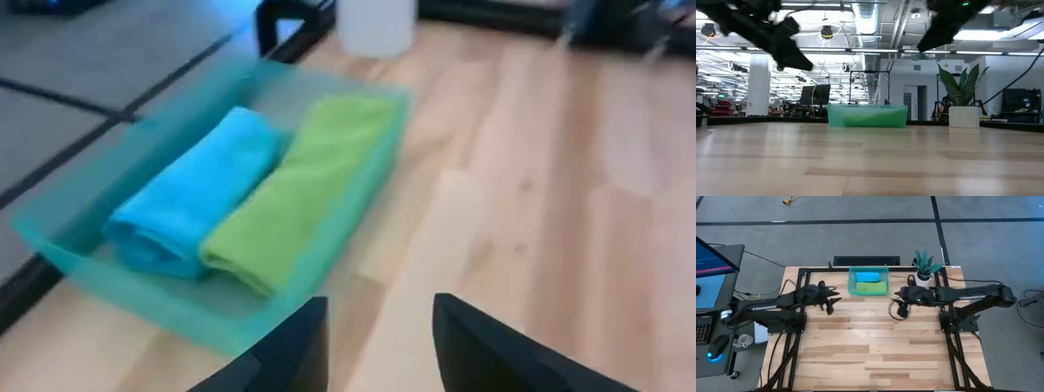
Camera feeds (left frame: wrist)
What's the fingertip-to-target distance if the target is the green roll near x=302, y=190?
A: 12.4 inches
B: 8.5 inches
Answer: B
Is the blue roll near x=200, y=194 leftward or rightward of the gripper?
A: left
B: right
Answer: A
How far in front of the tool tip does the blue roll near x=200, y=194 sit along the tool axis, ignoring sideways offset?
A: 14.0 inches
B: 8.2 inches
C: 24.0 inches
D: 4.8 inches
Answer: B
